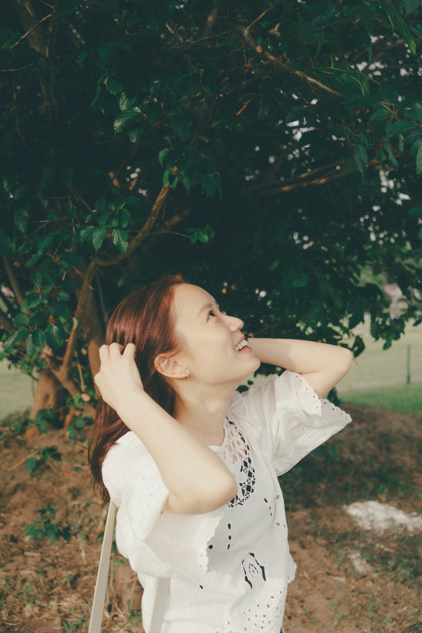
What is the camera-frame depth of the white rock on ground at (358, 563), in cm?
264.6
